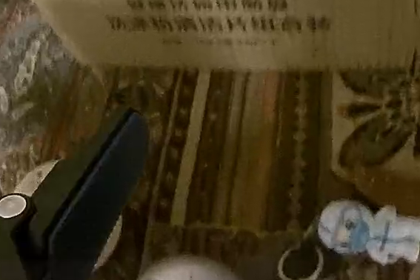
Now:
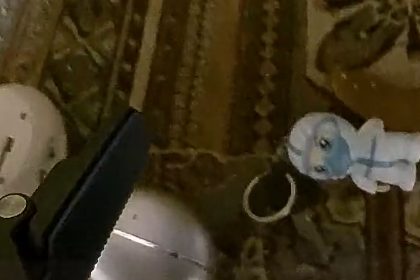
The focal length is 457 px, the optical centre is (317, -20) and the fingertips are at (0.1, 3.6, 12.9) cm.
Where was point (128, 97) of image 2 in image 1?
[176, 179]
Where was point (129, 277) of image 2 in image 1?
out of view
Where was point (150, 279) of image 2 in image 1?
out of view
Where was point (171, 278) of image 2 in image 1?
out of view
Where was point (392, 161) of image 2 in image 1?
[401, 239]
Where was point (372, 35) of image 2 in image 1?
[386, 138]
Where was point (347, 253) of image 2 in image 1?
out of view
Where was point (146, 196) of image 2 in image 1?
[194, 262]
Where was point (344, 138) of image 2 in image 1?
[365, 221]
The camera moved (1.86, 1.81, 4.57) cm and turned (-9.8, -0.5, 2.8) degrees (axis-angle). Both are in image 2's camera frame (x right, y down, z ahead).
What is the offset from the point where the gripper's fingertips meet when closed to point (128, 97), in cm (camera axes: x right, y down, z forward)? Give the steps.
Same point in image 1: (176, 179)
Lens distortion: large, but it mostly cancels out here
Without the rotation = (176, 179) rotated by (9.8, 0.5, -2.8) degrees = (196, 97)
Shift in x = 196 − 128 = 68 px
Pixels from centre = 196 − 317 = -121 px
Depth = (focal length × move right − pixels from centre × move ahead) / shift = (457 × 1.86 − (-121) × 4.57) / 68 = (850.02 − (-552.97)) / 68 = 1402.99 / 68 = 20.6 cm
Right of the camera ≈ -9.3 cm
Down from the camera ≈ 5.7 cm
From the fingertips = (right, down, depth) − fingertips = (-9.3, 5.7, 20.6) − (0.1, 3.6, 12.9) = (-9.4, 2.1, 7.7) cm
If I closed now, would that point be between the fingertips? no
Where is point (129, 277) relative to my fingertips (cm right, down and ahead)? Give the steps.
Same point in image 1: out of view, so can't triangulate
Depth by eye ≈ 13.3 cm
Right of the camera ≈ -7.0 cm
Down from the camera ≈ 11.0 cm
From the fingertips = (right, down, depth) − fingertips = (-7.0, 11.0, 13.3) − (0.1, 3.6, 12.9) = (-7.1, 7.4, 0.4) cm
If I closed now, would that point be between the fingertips? no
